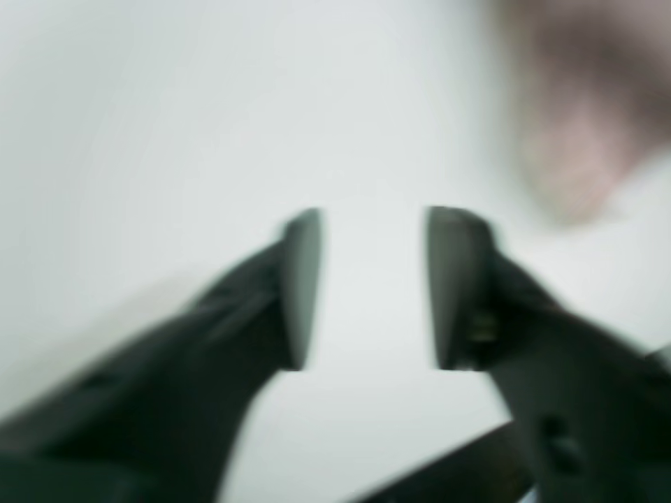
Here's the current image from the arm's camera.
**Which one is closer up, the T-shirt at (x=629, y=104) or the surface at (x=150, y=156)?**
T-shirt at (x=629, y=104)

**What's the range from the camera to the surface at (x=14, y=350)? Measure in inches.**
9.2

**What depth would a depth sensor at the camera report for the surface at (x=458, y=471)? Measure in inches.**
8.7

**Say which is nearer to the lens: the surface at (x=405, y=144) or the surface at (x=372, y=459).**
surface at (x=405, y=144)

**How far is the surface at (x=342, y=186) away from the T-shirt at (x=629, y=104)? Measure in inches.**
5.1

